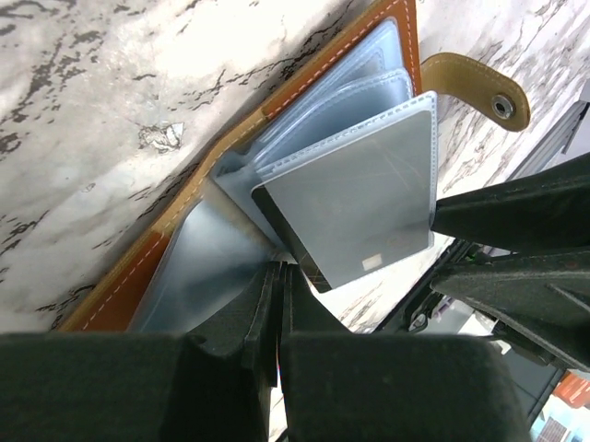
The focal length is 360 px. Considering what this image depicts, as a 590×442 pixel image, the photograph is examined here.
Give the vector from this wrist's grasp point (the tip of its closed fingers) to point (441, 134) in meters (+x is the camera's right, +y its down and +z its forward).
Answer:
(0.091, -0.072, 0.064)

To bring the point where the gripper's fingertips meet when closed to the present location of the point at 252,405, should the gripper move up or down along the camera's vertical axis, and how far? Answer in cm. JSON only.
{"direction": "down", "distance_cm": 1.9}

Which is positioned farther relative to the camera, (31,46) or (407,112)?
(407,112)

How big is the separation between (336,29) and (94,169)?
82 mm

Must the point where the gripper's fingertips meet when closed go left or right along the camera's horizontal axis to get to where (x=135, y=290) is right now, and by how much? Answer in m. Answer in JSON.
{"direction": "left", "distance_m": 0.040}

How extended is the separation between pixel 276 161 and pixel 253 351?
0.176 feet

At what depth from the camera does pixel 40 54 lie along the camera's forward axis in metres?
0.065

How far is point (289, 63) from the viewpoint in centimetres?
10.7

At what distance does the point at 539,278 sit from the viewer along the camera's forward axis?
117 mm

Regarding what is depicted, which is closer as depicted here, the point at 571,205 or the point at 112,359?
the point at 112,359

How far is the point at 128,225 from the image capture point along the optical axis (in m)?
0.096

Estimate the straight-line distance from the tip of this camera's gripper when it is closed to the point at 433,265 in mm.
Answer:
262

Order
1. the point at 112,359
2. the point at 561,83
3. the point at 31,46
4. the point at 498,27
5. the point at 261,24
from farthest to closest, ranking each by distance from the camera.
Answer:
the point at 561,83, the point at 498,27, the point at 261,24, the point at 31,46, the point at 112,359

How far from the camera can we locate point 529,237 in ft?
0.493

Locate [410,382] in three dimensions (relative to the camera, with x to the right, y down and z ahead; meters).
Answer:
(0.010, 0.014, 0.031)

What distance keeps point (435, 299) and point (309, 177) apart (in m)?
0.366

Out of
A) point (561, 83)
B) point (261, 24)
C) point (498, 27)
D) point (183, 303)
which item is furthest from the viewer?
point (561, 83)

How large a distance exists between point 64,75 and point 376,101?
80mm

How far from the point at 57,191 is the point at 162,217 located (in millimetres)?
26

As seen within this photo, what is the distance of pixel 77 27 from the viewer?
0.067m

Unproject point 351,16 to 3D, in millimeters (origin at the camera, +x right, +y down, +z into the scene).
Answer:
(17, -67, 114)

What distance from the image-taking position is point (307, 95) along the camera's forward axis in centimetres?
10.2

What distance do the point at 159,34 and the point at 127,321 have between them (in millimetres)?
78

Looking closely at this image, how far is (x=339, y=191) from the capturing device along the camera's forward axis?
11.3cm

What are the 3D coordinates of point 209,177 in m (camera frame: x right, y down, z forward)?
(-0.025, -0.014, 0.104)

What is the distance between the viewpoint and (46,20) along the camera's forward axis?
0.063m

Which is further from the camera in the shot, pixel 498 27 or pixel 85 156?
pixel 498 27
